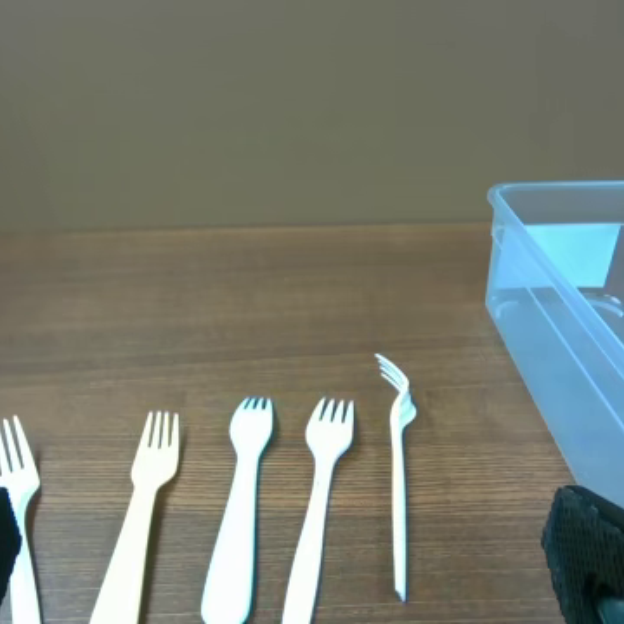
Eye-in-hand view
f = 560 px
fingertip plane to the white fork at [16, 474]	18.0 centimetres
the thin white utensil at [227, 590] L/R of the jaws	left
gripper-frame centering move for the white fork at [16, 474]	left 15.6 centimetres, down 15.5 centimetres
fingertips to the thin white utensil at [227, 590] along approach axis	10.6 centimetres
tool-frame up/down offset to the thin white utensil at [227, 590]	down 15.7 centimetres
